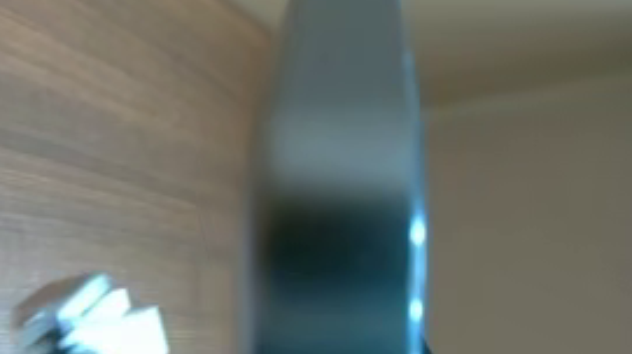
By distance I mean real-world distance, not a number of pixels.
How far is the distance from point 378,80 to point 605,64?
3.726 ft

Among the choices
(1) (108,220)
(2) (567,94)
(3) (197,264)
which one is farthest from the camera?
(2) (567,94)

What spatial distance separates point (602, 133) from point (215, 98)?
0.638m

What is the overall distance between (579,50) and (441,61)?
0.650ft

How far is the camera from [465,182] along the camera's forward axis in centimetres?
118.8

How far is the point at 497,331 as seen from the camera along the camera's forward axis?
3.670ft

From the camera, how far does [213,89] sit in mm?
754

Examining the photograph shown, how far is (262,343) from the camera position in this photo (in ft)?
0.195

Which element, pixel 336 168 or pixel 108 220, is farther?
pixel 108 220

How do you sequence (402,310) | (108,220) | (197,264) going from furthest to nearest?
(197,264)
(108,220)
(402,310)

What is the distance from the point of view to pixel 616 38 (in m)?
1.018

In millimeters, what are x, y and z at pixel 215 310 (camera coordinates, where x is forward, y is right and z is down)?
(703, -90, 119)

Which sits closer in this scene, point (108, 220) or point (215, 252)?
point (108, 220)

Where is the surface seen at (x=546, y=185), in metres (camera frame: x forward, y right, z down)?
(1.133, 0.348, 0.011)

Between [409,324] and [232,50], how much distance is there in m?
0.764

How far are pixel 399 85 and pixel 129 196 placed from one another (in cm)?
56.5

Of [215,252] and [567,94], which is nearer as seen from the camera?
[215,252]

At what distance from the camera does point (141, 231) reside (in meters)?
0.616

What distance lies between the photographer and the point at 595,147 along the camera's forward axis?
3.655 ft

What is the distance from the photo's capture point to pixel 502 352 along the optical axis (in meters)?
1.111

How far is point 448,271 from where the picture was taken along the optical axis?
1170 mm

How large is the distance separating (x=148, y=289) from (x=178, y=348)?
0.061 m

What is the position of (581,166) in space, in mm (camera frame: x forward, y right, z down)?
(1117, 397, -16)
